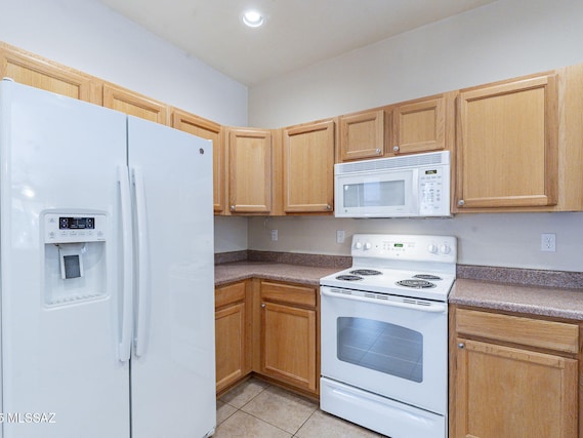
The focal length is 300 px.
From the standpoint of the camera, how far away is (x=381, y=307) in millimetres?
1772

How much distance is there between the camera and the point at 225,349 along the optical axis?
213 cm

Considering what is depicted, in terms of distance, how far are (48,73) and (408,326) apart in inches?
92.3

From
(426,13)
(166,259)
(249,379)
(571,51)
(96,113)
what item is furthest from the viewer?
(249,379)

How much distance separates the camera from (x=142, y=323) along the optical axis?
1.33 metres

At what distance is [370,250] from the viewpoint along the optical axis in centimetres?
238

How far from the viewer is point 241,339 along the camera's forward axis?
2.26 metres

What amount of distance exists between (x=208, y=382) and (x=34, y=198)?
1284 mm

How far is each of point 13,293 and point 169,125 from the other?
1.44 meters

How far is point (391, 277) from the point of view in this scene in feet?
6.71

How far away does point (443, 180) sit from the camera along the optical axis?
73.3 inches

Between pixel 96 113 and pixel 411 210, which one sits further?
pixel 411 210

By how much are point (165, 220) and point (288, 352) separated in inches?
53.6

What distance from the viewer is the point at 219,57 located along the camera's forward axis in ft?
8.59

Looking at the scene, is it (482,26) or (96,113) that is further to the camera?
(482,26)

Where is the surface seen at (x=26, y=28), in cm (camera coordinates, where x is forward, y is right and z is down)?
(169, -150, -108)

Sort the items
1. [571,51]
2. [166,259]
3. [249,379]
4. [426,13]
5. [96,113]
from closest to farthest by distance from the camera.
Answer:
[96,113] → [166,259] → [571,51] → [426,13] → [249,379]

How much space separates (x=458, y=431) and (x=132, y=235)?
6.33 feet

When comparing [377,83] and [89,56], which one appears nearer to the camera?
[89,56]

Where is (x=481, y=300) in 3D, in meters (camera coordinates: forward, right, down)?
(1.53, 0.98, 0.42)

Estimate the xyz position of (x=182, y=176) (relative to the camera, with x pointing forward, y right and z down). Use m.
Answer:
(1.55, -0.57, -0.22)

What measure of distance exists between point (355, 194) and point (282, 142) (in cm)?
83

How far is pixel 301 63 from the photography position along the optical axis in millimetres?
2718
